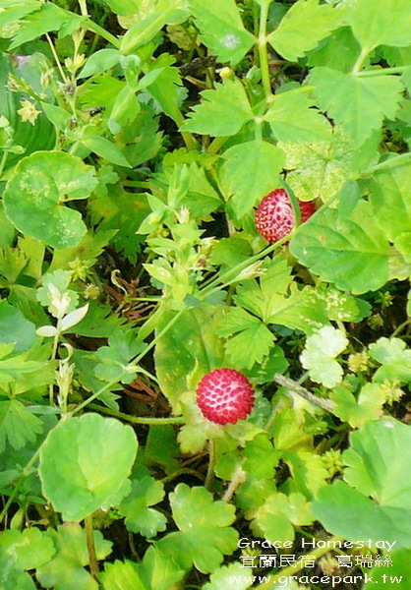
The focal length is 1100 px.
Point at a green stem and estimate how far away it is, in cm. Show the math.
Position in the image: (136, 417)
Edges: (88, 406), (183, 423)
Size in the image = √((183 - 88)² + (423 - 406)²) = 97 px
True size ≈ 2.0 cm
Distance = focal length · true size / size in the image = 1100 · 2.0 / 97 = 22.7 cm
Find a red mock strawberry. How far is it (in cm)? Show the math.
Position in the image: (279, 215)
Edges: (257, 227), (312, 202)
Size in the image = √((312 - 257)² + (227 - 202)²) = 60 px
True size ≈ 1.3 cm
Distance = focal length · true size / size in the image = 1100 · 1.3 / 60 = 23.8 cm
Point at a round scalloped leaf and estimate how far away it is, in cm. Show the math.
Position in the image: (86, 463)
Edges: (55, 508), (116, 420)
Size in the image = √((116 - 55)² + (508 - 420)²) = 107 px
True size ≈ 2.0 cm
Distance = focal length · true size / size in the image = 1100 · 2.0 / 107 = 20.6 cm
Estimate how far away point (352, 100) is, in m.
0.22
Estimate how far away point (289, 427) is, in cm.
22.6
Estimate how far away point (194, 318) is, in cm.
24.2
